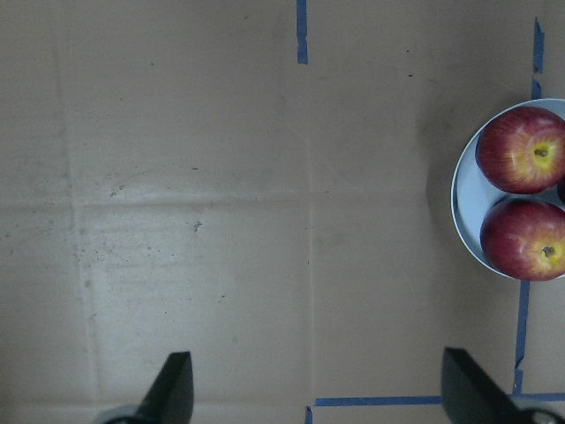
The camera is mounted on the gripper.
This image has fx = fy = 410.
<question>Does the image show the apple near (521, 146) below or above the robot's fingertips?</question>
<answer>above</answer>
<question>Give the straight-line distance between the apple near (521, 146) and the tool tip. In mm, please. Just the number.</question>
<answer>290</answer>
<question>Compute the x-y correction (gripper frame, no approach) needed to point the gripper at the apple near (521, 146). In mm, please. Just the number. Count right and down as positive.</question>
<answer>(188, -95)</answer>
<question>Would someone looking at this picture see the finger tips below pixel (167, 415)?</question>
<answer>no</answer>
